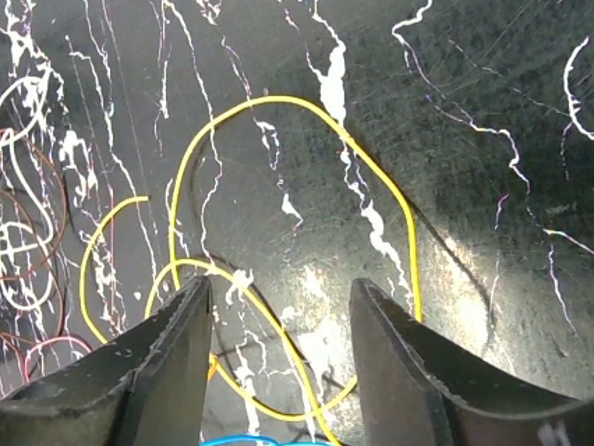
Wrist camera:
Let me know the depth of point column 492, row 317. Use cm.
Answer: 18.3 centimeters
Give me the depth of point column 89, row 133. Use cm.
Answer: 31.1 centimeters
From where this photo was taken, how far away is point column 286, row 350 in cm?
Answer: 24.1 centimeters
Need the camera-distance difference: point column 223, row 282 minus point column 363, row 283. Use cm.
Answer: 11.9 centimeters
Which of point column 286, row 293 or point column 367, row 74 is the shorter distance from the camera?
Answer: point column 367, row 74
